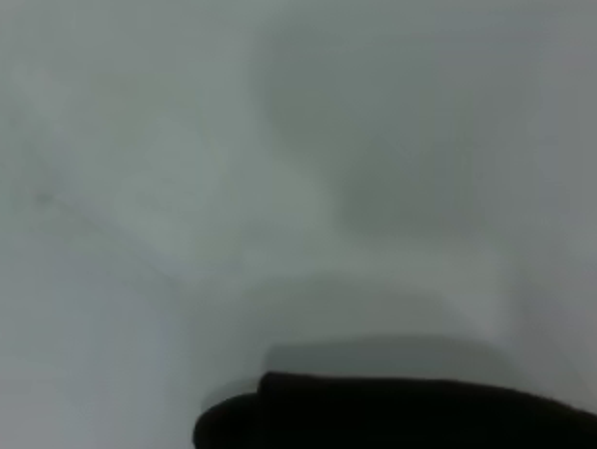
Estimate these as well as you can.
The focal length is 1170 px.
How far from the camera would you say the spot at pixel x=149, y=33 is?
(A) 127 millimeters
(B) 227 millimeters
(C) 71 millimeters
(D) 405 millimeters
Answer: B
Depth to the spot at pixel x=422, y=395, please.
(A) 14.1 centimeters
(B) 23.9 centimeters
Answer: B
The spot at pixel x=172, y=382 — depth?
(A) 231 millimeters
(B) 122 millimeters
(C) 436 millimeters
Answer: A
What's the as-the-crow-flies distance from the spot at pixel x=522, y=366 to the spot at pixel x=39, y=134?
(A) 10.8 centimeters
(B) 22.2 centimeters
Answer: A
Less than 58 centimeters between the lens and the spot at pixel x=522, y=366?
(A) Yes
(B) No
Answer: A
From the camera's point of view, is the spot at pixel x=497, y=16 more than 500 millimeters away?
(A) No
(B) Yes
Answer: A
